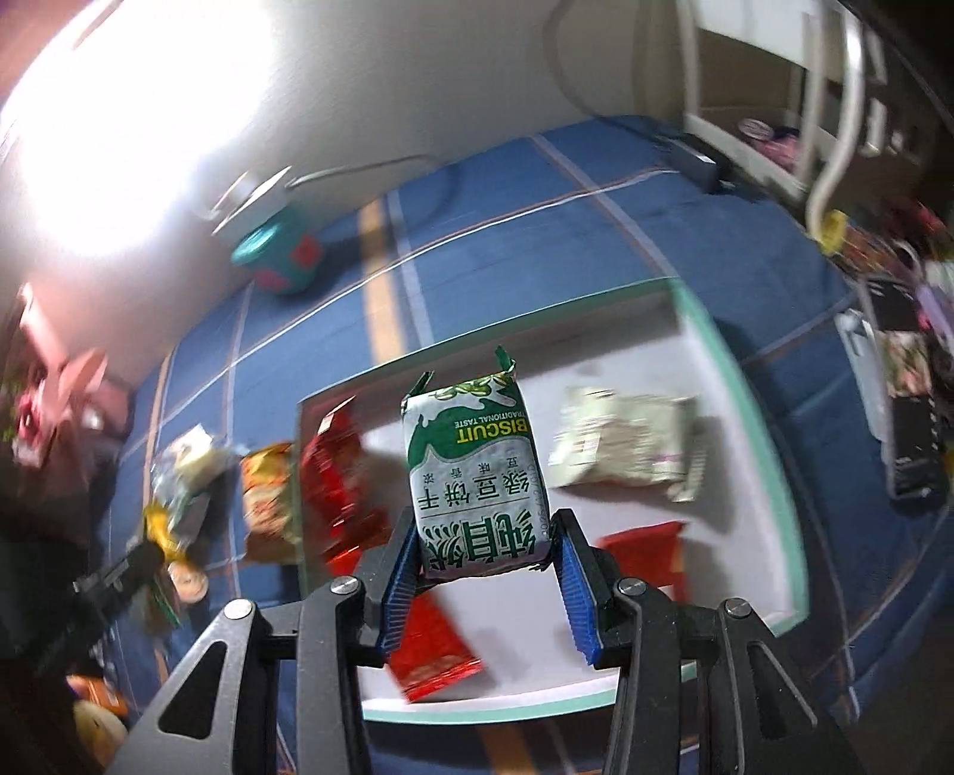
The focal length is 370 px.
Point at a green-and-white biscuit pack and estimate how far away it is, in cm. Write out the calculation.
Pixel: (477, 477)
Endpoints: (460, 383), (491, 575)
Size in the image = √((491 − 460)² + (575 − 383)²) = 194 px
True size ≈ 6.0 cm
Depth = focal length × true size / size in the image = 370 × 6.0 / 194 = 11.4 cm
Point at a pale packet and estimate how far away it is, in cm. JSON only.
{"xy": [620, 447], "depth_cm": 19.4}
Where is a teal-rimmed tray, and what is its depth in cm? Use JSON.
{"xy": [736, 408], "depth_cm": 18.8}
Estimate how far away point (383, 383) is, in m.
0.260
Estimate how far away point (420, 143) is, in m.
0.359
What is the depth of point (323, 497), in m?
0.226
